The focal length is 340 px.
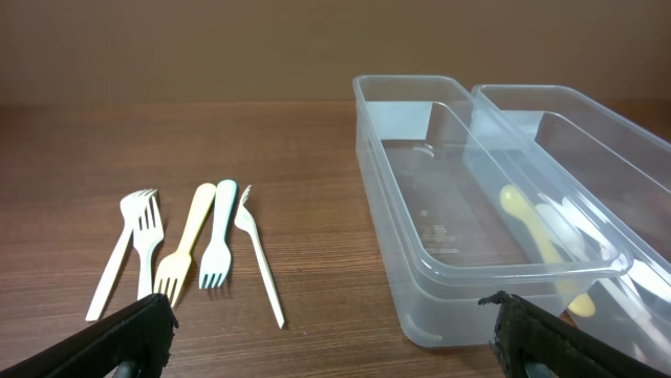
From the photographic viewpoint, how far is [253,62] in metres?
0.557

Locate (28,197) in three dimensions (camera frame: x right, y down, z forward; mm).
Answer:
(-339, 9, 371)

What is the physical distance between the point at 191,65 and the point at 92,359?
572 mm

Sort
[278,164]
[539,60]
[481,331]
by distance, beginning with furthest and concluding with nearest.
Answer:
[539,60] > [278,164] > [481,331]

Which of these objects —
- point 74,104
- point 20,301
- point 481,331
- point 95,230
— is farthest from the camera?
point 74,104

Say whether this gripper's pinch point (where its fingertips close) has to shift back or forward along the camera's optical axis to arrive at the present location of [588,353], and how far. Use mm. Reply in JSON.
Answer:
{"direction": "back", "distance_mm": 33}

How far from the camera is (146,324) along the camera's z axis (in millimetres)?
83

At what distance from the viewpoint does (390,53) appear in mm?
570

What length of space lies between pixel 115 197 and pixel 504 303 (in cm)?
40.7

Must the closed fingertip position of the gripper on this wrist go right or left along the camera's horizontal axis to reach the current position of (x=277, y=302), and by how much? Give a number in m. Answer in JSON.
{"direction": "left", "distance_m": 0.047}

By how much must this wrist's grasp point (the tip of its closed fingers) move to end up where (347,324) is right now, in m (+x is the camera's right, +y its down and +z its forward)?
(0.010, 0.071, 0.169)

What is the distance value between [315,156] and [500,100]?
246 millimetres

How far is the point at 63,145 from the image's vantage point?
0.459m

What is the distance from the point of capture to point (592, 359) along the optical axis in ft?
0.199

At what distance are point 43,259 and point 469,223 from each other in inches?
16.14

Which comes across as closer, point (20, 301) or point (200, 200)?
point (20, 301)

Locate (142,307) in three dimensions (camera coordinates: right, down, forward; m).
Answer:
(-0.047, 0.028, 0.082)

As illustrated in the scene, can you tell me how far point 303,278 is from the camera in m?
0.298

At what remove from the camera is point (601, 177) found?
380mm

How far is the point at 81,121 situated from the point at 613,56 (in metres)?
0.912

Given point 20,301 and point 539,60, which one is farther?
point 539,60

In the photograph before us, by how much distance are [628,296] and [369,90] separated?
0.324 m

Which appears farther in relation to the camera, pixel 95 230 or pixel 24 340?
pixel 95 230

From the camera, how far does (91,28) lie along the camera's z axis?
505 millimetres

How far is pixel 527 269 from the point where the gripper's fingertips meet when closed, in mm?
143

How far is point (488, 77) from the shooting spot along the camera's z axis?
2.013 ft

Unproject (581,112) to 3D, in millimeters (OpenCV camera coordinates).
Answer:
(288, -91, 396)
